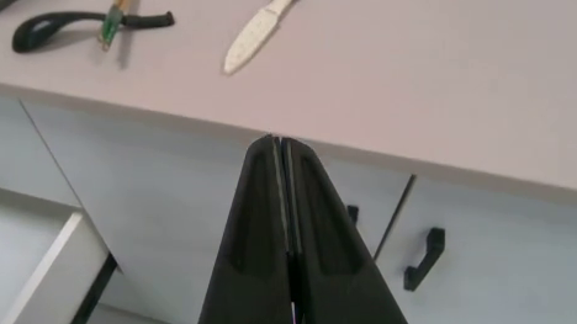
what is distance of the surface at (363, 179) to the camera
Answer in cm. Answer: Roughly 39.6 cm
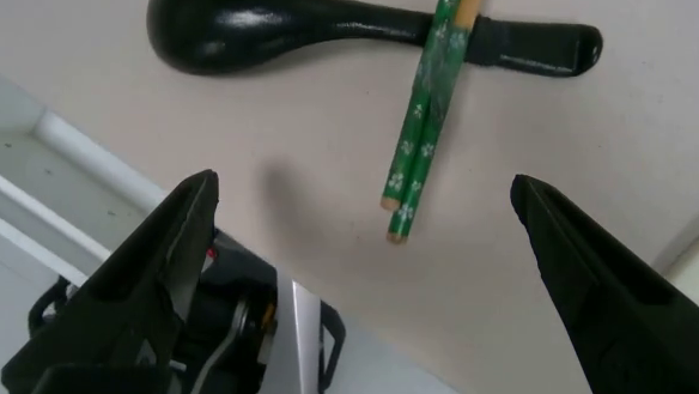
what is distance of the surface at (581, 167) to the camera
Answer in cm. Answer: Roughly 19.7 cm
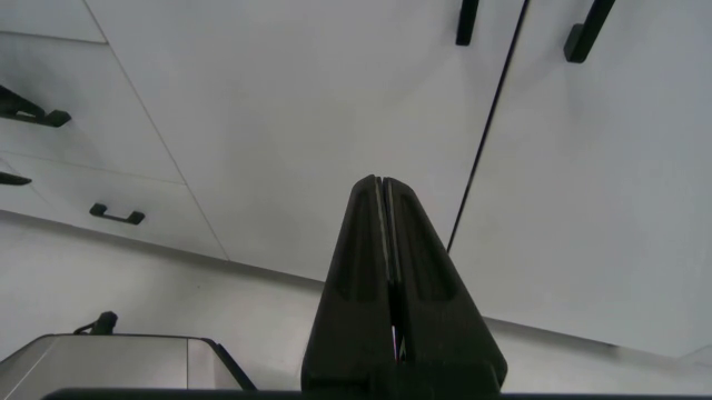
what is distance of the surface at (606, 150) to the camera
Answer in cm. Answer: Roughly 35.0 cm
